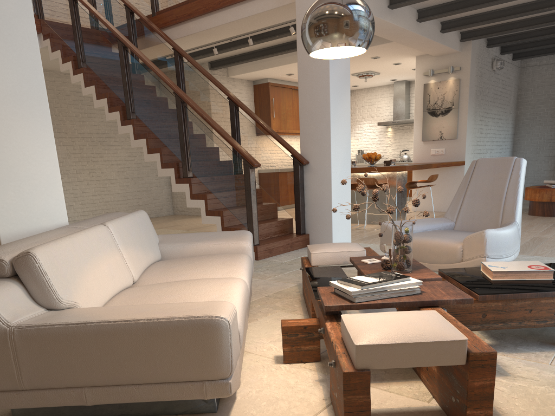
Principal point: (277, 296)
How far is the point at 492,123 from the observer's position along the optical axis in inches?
375

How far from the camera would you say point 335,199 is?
5.73m

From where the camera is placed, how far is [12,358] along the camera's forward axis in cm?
171

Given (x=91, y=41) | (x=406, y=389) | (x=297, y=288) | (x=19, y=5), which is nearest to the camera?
(x=406, y=389)

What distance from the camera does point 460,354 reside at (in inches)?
66.3

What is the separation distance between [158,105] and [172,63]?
1347 millimetres

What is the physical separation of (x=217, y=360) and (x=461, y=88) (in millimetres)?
8400

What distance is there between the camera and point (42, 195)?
305 cm

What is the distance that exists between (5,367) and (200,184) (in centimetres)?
439

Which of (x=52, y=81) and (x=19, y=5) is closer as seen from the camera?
(x=19, y=5)

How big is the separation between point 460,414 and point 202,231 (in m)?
6.62

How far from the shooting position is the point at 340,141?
5637mm

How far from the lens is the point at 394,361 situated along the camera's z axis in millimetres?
1684

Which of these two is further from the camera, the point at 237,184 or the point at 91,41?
the point at 91,41

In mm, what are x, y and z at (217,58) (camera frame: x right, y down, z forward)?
(-1166, -4579, 9114)

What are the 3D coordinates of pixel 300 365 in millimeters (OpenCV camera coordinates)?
(122, 371, 2509)

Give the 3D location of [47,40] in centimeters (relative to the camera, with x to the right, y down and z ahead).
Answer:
(-335, -373, 689)

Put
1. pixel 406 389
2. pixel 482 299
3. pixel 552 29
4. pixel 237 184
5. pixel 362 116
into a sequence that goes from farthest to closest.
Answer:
1. pixel 362 116
2. pixel 552 29
3. pixel 237 184
4. pixel 482 299
5. pixel 406 389

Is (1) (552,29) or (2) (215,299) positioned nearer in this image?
(2) (215,299)

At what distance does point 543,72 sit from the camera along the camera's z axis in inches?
405

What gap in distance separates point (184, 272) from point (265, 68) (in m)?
7.57

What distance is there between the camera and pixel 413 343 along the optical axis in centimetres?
167

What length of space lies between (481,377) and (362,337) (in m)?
0.45
